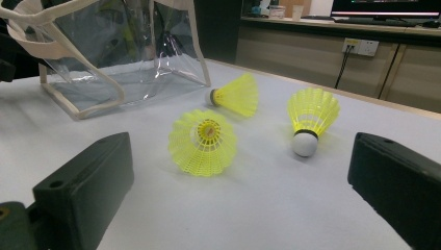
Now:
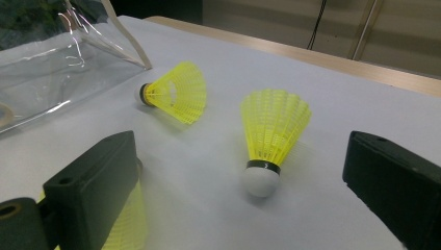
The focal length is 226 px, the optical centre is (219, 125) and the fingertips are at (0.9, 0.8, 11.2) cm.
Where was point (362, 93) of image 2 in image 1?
[381, 112]
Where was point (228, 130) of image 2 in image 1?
[275, 123]
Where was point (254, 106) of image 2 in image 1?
[300, 98]
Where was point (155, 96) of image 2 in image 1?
[221, 97]
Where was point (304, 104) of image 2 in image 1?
[335, 100]
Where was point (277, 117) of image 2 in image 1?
[316, 104]
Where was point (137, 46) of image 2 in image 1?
[205, 68]
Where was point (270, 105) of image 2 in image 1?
[311, 97]
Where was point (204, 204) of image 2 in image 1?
[263, 158]
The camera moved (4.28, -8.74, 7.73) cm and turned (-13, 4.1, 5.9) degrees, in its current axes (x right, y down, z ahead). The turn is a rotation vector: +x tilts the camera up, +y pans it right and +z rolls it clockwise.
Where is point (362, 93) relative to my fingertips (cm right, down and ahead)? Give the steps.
Same point in image 1: (381, 112)
Lens distortion: small
Without the rotation = (381, 112) rotated by (13, -4.1, -5.9) degrees = (360, 45)
Parallax in y = 45 − 93 = -48 px
Pixels from centre = 45 − 125 = -80 px
Depth = (focal length × move down − pixels from centre × move ahead) ÷ parallax = (226 × (-8.74) − (-80) × 7.73) ÷ (-48) = (-1975.24 − (-618.4)) ÷ (-48) = -1356.84 ÷ (-48) = 28.3 cm
Right of the camera = (x − centre x) × depth ÷ focal length = (362 − 219) × 28.3 ÷ 226 = 17.9 cm
Down from the camera = (y − centre y) × depth ÷ focal length = (93 − 125) × 28.3 ÷ 226 = -4.0 cm
From the fingertips = (right, down, depth) − fingertips = (17.9, -4.0, 28.3) − (0.9, 0.8, 11.2) = (17.0, -4.8, 17.1) cm
Between the fingers? no
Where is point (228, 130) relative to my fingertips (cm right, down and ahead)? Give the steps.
Same point in image 1: (275, 123)
Lens distortion: small
Without the rotation = (275, 123) rotated by (13, -4.1, -5.9) degrees = (256, 66)
Parallax in y = 66 − 130 = -64 px
Pixels from centre = 66 − 125 = -59 px
Depth = (focal length × move down − pixels from centre × move ahead) ÷ parallax = (226 × (-8.74) − (-59) × 7.73) ÷ (-64) = (-1975.24 − (-456.07)) ÷ (-64) = -1519.17 ÷ (-64) = 23.7 cm
Right of the camera = (x − centre x) × depth ÷ focal length = (228 − 219) × 23.7 ÷ 226 = 0.9 cm
Down from the camera = (y − centre y) × depth ÷ focal length = (130 − 125) × 23.7 ÷ 226 = 0.5 cm
From the fingertips = (right, down, depth) − fingertips = (0.9, 0.5, 23.7) − (0.9, 0.8, 11.2) = (0.0, -0.3, 12.5) cm
Between the fingers? no
